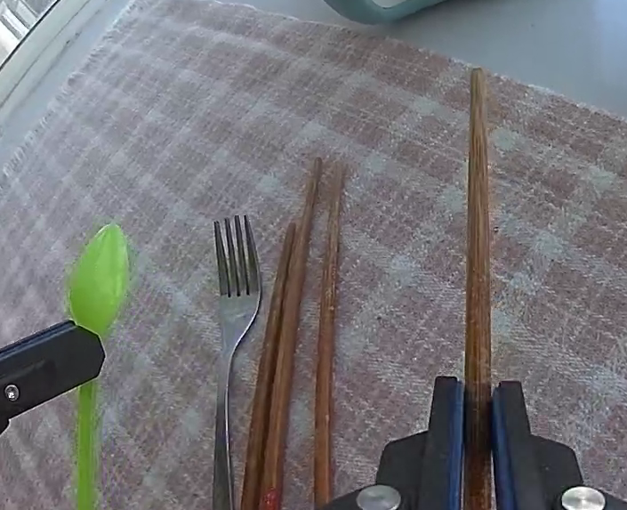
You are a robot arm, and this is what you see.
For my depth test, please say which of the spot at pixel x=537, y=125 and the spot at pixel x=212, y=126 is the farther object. The spot at pixel x=212, y=126
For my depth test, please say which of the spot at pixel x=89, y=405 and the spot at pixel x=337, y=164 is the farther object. The spot at pixel x=337, y=164
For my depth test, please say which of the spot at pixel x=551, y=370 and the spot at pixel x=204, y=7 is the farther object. The spot at pixel x=204, y=7
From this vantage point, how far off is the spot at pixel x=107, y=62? ~47.0 cm
